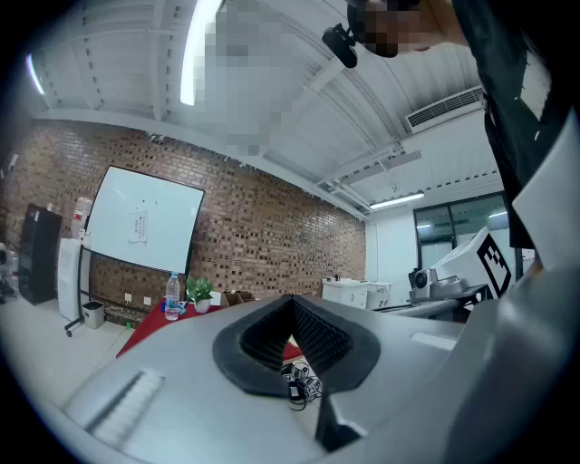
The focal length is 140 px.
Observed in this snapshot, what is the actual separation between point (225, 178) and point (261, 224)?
86.7 centimetres

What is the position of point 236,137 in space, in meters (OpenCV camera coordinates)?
(-0.906, -1.583, 1.976)

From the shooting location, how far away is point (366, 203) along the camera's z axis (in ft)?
10.436

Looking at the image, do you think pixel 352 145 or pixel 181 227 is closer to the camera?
pixel 181 227

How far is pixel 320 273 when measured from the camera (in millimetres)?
2564

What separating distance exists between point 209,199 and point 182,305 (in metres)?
1.412

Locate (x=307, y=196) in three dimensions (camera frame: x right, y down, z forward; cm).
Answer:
(36.3, -68.5, 267.3)

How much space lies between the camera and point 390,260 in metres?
3.203

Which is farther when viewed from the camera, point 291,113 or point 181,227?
point 291,113

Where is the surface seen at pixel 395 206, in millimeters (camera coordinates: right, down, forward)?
(3082, -705, 3370)

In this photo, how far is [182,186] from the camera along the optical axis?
3.998 ft

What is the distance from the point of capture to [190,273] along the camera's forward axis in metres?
1.389

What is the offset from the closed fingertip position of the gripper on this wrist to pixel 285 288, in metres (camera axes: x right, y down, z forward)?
(-0.079, 0.877, 1.968)

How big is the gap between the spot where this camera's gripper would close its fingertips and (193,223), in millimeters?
1528

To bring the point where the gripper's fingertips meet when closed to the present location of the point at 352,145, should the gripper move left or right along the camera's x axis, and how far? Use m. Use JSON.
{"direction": "right", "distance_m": 1.027}

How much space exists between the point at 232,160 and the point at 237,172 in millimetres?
218

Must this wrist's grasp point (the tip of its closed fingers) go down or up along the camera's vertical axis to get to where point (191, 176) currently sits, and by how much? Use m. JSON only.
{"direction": "up", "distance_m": 0.779}

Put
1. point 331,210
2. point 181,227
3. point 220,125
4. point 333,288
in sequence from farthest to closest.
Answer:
point 331,210 > point 333,288 > point 220,125 > point 181,227

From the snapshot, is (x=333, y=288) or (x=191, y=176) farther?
(x=333, y=288)

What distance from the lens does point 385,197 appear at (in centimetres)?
327.3

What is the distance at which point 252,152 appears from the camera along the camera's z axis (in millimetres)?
2113

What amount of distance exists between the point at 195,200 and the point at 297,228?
5.362 feet

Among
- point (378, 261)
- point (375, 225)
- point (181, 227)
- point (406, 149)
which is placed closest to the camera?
point (181, 227)

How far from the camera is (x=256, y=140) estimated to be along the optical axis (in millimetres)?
2072

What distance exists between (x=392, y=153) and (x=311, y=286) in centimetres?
256.5

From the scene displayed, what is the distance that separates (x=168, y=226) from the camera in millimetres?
1100

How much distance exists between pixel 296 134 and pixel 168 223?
209.5cm
